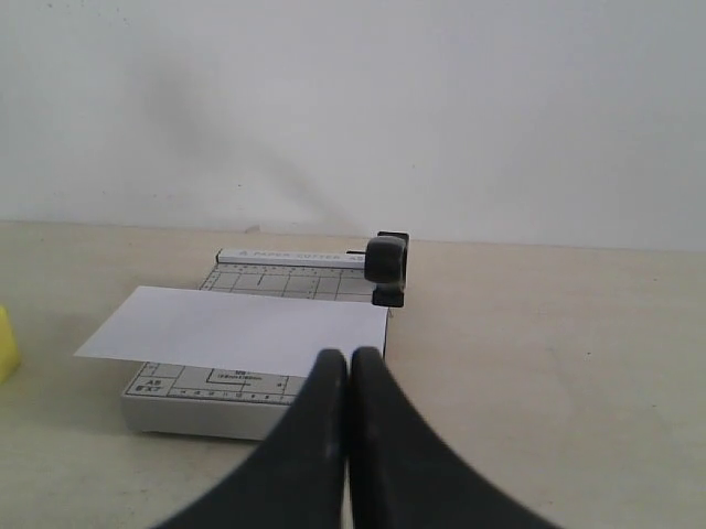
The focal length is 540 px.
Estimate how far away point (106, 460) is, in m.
0.387
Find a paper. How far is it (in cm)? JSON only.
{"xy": [166, 325], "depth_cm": 46.6}
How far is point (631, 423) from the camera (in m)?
0.411
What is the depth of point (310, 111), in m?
0.640
